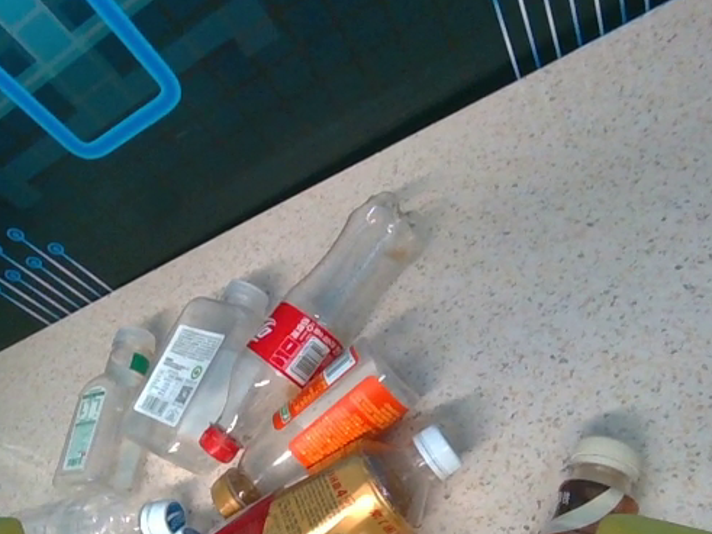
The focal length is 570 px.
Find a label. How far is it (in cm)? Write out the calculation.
Location: (167, 395)
Opposite edges: (154, 418), (202, 329)
Size in the image = √((202 − 154)² + (418 − 329)²) = 101 px
Real size ≈ 8.4 cm
Depth = focal length × real size / size in the image = 570 × 8.4 / 101 = 47.4 cm
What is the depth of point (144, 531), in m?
0.426
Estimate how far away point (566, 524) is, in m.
0.278
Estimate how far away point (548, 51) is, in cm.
49.7
